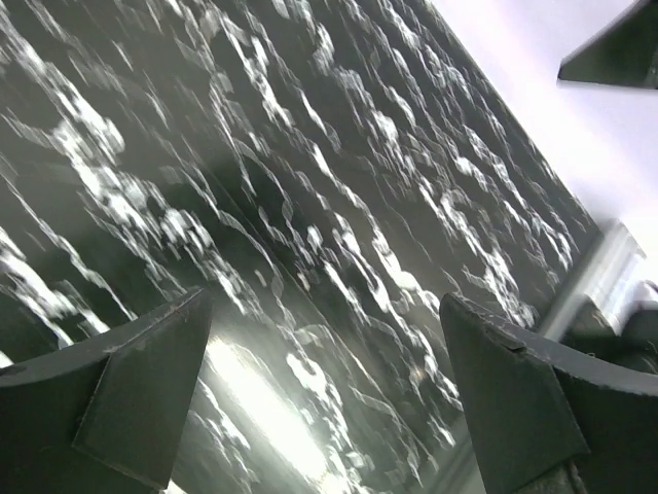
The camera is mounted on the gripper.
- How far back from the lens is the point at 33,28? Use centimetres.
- Approximately 39.0 centimetres.
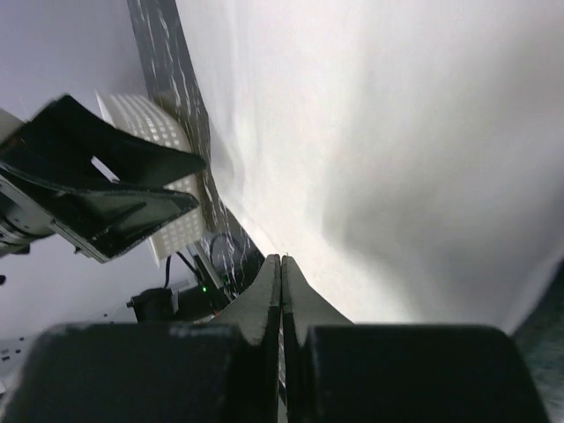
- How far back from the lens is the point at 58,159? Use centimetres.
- Approximately 25.4 centimetres.
